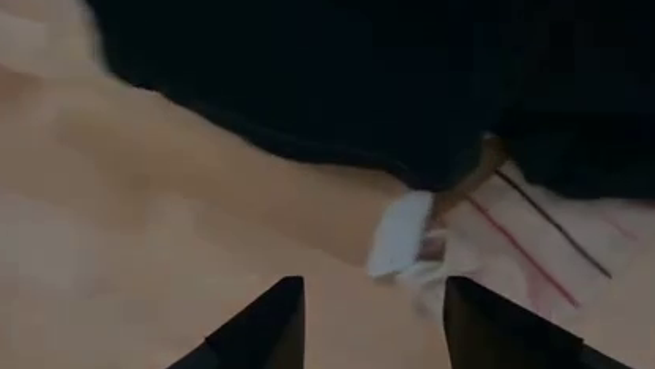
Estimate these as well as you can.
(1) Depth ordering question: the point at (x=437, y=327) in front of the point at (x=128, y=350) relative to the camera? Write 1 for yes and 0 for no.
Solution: 1
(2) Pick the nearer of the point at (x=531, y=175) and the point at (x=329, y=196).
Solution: the point at (x=531, y=175)
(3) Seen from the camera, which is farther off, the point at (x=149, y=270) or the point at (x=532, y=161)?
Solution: the point at (x=149, y=270)
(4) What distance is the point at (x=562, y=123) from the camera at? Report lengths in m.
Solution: 0.228m
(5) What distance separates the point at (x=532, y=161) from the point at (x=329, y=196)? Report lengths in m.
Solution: 0.114m
